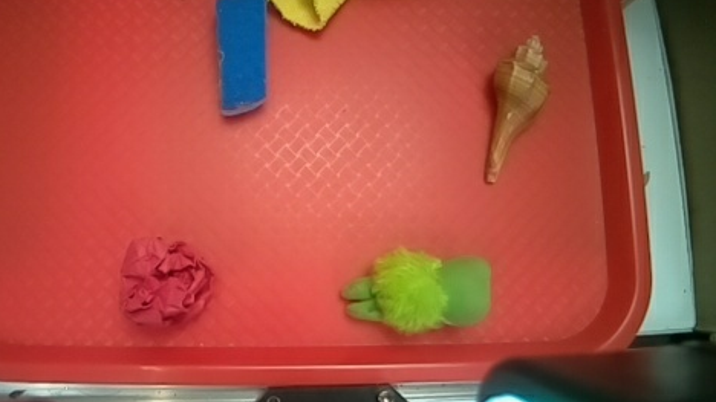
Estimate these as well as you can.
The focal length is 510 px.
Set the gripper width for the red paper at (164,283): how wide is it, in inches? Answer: 1.8
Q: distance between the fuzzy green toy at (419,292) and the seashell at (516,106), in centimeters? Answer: 12.3
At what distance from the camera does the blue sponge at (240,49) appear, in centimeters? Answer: 27.8
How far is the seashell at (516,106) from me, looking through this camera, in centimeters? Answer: 28.1
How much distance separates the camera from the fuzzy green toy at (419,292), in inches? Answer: 9.9
